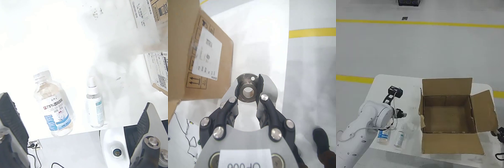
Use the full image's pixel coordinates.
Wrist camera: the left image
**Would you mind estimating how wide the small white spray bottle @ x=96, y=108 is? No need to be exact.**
4cm

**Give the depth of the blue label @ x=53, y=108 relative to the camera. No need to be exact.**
34cm

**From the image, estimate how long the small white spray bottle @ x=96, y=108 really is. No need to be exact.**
14cm

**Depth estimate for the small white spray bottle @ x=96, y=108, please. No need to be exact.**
35cm

